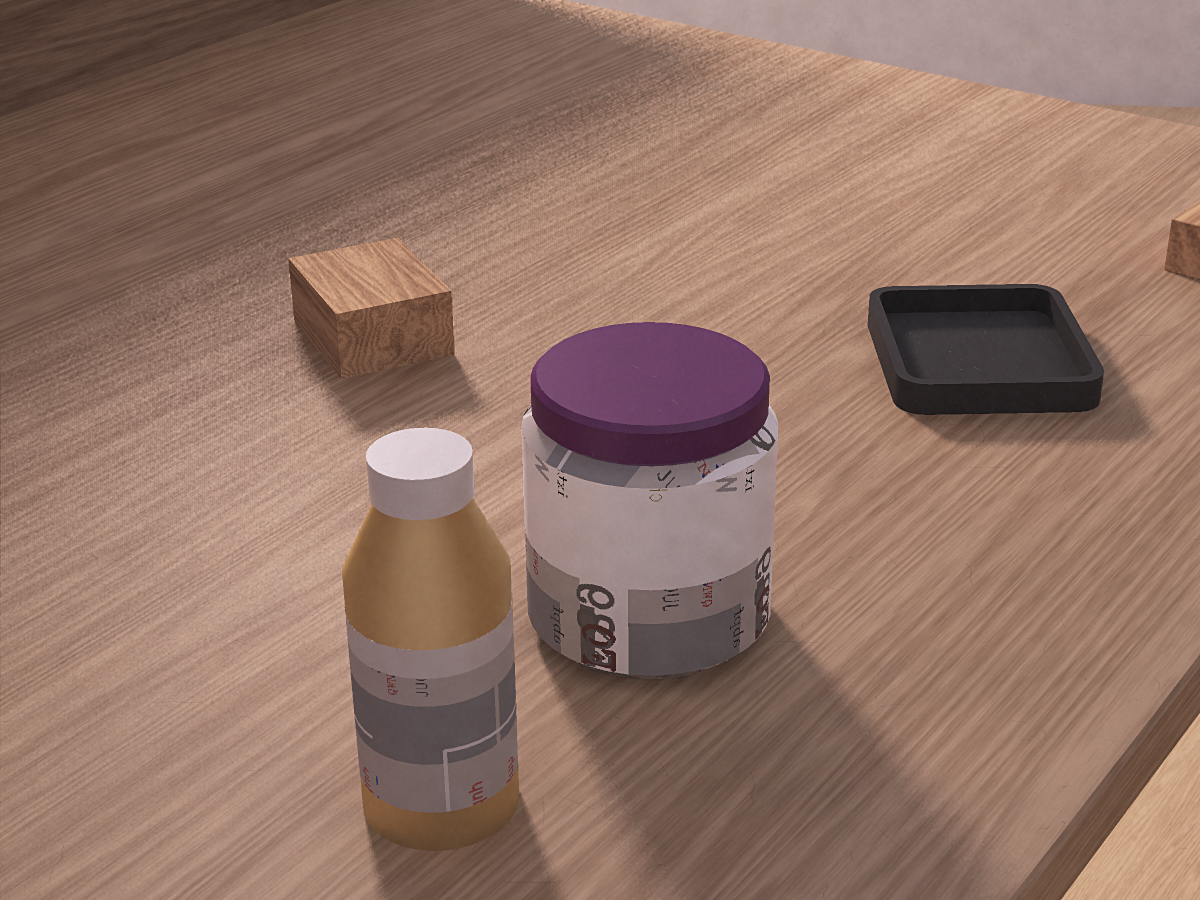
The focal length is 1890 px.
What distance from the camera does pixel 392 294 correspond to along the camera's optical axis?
33.40 inches

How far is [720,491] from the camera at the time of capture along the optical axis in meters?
0.611

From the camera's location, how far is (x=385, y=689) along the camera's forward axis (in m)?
0.546

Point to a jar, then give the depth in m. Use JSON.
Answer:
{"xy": [649, 498], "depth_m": 0.605}

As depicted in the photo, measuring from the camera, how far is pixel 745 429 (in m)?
0.613

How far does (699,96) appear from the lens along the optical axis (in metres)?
1.181

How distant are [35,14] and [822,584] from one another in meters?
0.706

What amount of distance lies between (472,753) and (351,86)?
732mm

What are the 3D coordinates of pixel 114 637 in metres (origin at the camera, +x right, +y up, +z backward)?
(-0.173, -0.067, -0.672)

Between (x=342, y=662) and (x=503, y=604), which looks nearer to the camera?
(x=503, y=604)

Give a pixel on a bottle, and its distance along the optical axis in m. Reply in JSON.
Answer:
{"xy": [431, 649], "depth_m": 0.536}

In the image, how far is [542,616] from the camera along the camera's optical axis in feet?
2.143

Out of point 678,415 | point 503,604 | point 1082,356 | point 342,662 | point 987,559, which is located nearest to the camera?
point 503,604

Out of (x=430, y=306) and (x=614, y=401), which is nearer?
(x=614, y=401)

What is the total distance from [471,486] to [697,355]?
135mm

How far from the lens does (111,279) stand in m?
0.944

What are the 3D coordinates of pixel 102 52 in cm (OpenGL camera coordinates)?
(-31.9, 25.5, -121.0)

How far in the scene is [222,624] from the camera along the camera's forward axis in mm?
679

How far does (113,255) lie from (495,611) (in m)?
0.503
